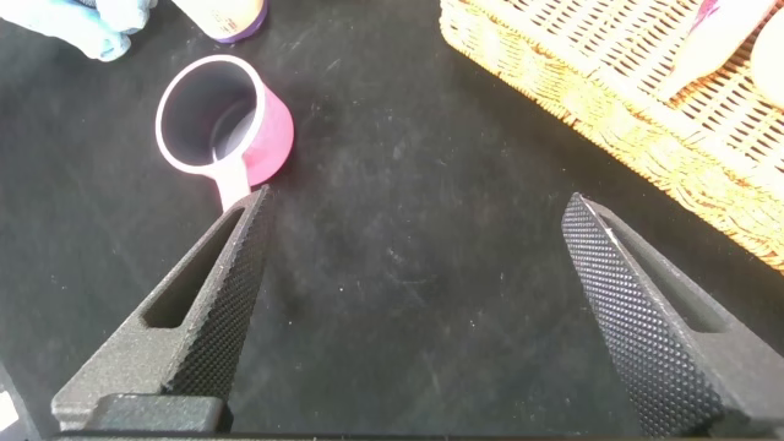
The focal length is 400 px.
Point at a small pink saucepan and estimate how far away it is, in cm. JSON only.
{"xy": [224, 124], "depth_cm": 34.1}
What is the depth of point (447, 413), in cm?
24.9
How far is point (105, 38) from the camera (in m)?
0.353
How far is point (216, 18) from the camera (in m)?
0.323
